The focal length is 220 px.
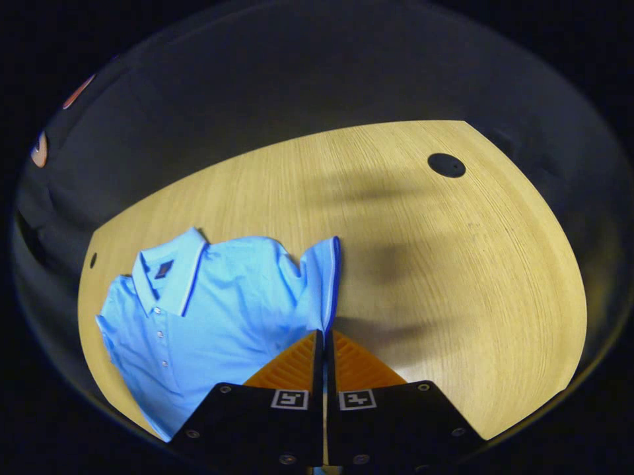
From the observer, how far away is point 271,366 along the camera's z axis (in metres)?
0.092

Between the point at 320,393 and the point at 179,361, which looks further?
the point at 179,361

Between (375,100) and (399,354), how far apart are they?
0.342 metres

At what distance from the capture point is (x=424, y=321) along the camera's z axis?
0.472 feet

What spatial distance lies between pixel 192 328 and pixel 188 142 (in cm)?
30.0

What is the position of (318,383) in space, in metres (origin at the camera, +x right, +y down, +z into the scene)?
(0.000, 0.079, 0.079)

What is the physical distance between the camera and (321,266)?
17.8 cm

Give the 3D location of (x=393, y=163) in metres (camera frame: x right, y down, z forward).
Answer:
(0.093, -0.103, 0.233)

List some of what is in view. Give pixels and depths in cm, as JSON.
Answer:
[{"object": "wooden table", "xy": [460, 263], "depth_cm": 15.9}, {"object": "blue shirt", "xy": [209, 303], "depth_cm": 18.5}]

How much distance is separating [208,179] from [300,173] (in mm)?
164

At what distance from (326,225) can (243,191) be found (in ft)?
0.434

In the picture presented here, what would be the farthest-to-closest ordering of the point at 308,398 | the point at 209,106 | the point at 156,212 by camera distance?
the point at 156,212, the point at 209,106, the point at 308,398

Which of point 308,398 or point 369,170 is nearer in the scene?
point 308,398

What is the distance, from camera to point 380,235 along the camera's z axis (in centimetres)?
19.1

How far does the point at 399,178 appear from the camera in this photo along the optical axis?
0.719ft

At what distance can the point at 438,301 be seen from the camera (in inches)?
5.85

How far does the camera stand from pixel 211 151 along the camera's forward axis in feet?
0.956

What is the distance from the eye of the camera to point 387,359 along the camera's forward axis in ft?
0.446
